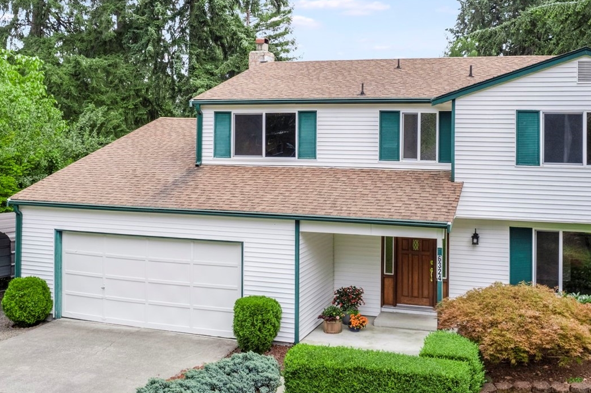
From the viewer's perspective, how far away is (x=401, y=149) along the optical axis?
1212cm

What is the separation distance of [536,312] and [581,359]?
1.15m

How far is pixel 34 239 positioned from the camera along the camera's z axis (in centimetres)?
1305

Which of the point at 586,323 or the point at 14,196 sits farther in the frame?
the point at 14,196

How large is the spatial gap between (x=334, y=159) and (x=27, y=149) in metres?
10.2

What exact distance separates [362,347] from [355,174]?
156 inches

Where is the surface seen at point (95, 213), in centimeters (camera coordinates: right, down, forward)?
(-456, 36, 1239)

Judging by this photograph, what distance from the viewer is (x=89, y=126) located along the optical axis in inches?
891

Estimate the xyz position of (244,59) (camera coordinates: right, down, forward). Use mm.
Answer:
(-2372, -6534, 24416)

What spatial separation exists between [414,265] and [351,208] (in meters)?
2.87

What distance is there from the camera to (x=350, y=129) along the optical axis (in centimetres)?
1252

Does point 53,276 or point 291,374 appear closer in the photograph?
point 291,374

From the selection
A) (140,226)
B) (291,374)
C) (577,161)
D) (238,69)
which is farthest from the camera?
(238,69)

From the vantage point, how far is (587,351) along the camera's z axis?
851 cm

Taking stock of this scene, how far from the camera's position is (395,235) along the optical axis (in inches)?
402

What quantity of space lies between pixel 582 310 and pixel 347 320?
194 inches

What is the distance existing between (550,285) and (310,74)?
8571mm

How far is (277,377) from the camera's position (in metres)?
7.59

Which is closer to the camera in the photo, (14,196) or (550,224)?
(550,224)

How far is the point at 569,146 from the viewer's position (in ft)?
33.6

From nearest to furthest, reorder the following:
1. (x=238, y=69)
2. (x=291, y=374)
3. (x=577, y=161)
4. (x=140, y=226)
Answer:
(x=291, y=374), (x=577, y=161), (x=140, y=226), (x=238, y=69)

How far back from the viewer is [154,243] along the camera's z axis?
39.6 ft

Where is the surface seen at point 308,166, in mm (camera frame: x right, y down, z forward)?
(341, -759, 12882)
